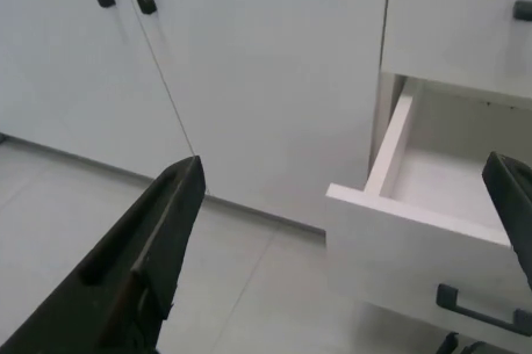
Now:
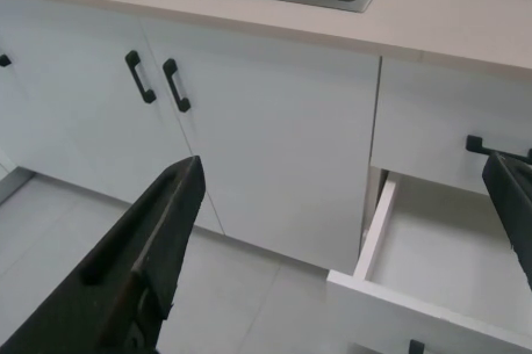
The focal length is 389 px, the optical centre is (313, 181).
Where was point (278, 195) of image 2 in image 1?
[268, 131]
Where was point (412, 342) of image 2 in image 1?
[442, 288]
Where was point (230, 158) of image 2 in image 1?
[209, 82]
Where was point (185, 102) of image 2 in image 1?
[149, 3]
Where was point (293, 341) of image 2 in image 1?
[289, 316]
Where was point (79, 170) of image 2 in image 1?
[45, 122]
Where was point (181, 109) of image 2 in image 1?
[146, 12]
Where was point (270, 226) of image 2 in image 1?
[261, 178]
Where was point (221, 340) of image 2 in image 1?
[205, 315]
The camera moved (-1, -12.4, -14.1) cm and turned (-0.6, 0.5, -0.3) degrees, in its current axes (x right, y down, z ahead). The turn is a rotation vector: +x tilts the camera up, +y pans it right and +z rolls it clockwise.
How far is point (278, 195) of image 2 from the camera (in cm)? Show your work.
In image 1: (268, 131)
Lens distortion: small
Corrected for the turn = (268, 131) rotated by (0.6, -0.5, 0.3) degrees = (265, 127)
Disparity in y = 127 - 195 = -68 px
Pixels from centre = 127 - 181 = -54 px
Depth = (focal length × move down - pixels from centre × move ahead) / disparity = (389 × (-12.4) - (-54) × (-14.1)) / (-68) = (-4823.6 - 761.4) / (-68) = -5585 / (-68) = 82.1 cm
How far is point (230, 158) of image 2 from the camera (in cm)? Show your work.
In image 1: (209, 82)
Lens distortion: small
Corrected for the turn = (209, 82) rotated by (0.6, -0.5, 0.3) degrees = (206, 77)
Disparity in y = 77 - 158 = -81 px
Pixels from centre = 77 - 181 = -104 px
Depth = (focal length × move down - pixels from centre × move ahead) / disparity = (389 × (-12.4) - (-104) × (-14.1)) / (-81) = (-4823.6 - 1466.4) / (-81) = -6290 / (-81) = 77.7 cm
